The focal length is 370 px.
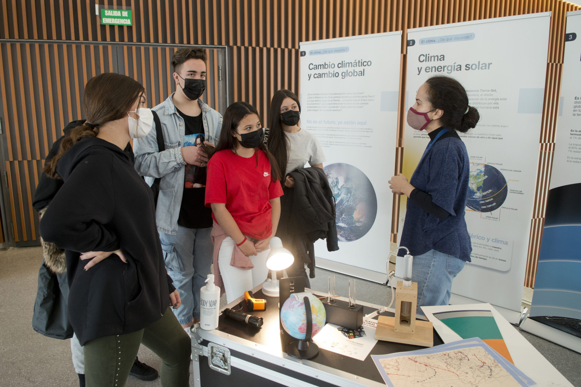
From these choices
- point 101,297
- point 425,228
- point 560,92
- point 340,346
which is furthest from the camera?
point 560,92

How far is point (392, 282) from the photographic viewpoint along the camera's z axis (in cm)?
376

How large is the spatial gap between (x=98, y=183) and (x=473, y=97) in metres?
2.94

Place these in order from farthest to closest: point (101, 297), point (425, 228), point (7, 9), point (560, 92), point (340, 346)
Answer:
1. point (7, 9)
2. point (560, 92)
3. point (425, 228)
4. point (340, 346)
5. point (101, 297)

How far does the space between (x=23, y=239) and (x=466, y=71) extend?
18.5ft

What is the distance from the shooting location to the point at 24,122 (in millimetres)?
4793

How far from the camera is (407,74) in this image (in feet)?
11.0

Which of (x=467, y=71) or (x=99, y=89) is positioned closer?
(x=99, y=89)

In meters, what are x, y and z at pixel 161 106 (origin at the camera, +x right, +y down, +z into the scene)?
(-0.79, -0.53, 2.25)

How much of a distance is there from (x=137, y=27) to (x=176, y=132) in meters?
3.41

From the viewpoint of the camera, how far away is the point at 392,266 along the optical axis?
14.3 feet

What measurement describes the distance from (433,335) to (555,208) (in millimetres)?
1986

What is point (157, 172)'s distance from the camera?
216cm

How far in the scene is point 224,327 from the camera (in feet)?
5.41

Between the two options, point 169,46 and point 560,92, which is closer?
point 560,92

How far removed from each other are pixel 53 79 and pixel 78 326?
465 cm

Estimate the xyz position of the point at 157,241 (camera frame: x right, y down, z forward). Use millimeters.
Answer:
(-544, 198, 1506)

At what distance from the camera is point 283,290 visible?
1577 mm

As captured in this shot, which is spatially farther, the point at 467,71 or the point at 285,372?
the point at 467,71

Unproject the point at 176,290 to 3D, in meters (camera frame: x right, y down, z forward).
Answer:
(-0.54, 0.46, 1.75)

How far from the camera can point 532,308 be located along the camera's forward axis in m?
2.97

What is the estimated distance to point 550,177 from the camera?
285 cm

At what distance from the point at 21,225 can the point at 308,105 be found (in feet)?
13.6
